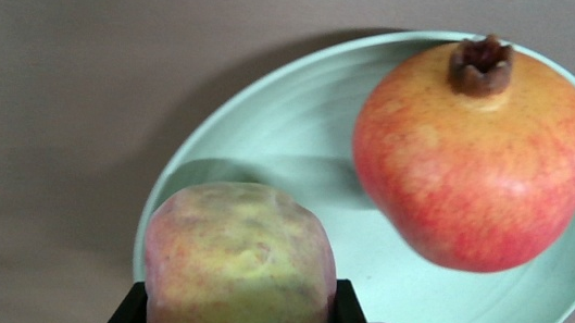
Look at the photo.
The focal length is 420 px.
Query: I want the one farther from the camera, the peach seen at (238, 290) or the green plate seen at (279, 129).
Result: Looks like the green plate.
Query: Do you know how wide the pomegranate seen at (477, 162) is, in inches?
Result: Looks like 2.8 inches.
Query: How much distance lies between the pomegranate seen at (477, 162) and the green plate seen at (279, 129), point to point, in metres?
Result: I'd say 0.079 metres.
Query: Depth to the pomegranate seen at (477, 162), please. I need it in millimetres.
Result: Somewhere near 113 millimetres.
